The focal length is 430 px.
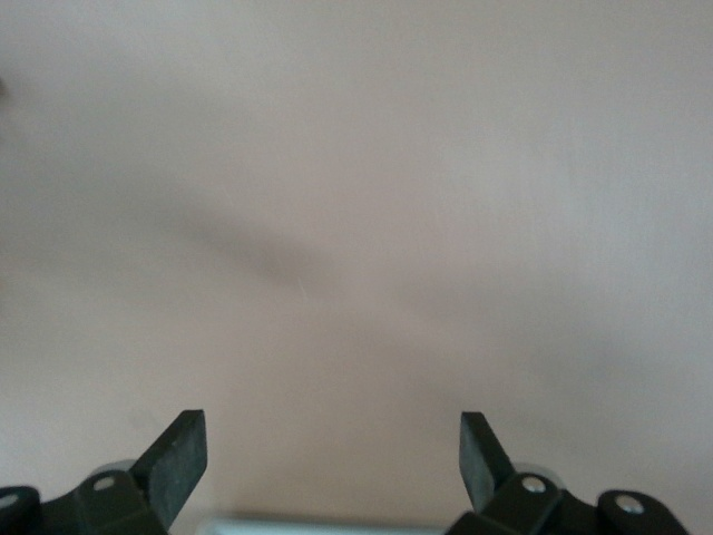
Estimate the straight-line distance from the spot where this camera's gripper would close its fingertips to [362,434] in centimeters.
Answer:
19.9

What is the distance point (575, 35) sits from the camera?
27.2 centimetres

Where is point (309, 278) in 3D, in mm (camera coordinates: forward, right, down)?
(316, -37, 4)

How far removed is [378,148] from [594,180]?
0.151 metres

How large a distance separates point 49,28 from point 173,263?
0.166 metres

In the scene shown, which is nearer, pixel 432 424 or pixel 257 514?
pixel 432 424

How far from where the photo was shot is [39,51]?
0.906 ft

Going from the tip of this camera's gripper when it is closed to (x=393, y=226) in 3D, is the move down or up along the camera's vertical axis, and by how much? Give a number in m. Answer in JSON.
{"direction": "up", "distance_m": 0.094}

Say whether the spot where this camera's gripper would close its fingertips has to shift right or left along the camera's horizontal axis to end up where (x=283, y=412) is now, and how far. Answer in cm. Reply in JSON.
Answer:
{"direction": "left", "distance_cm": 5.1}

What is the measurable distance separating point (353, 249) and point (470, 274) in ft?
0.286

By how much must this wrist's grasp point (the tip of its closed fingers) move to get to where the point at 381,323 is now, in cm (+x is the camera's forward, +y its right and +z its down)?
(16.1, 2.6, -2.4)

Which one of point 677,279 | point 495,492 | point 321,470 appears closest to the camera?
point 495,492

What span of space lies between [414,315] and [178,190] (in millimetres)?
191

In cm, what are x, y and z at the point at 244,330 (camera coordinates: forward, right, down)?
(32.7, -8.7, 4.4)

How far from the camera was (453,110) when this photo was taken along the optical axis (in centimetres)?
28.4

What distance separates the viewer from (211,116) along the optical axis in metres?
0.286

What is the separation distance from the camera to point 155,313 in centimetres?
32.4

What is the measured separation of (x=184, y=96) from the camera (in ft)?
0.928

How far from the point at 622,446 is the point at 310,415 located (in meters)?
0.258

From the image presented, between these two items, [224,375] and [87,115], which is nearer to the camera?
[87,115]

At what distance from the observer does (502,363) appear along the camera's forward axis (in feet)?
1.093

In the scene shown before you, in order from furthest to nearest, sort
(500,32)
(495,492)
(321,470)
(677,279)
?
1. (321,470)
2. (677,279)
3. (500,32)
4. (495,492)

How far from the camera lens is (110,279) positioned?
0.317 m

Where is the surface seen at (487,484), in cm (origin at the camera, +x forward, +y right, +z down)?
(11.7, 3.5, 5.8)

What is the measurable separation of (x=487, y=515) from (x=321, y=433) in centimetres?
27.9

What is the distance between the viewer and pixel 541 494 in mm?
100

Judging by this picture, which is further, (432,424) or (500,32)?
(432,424)
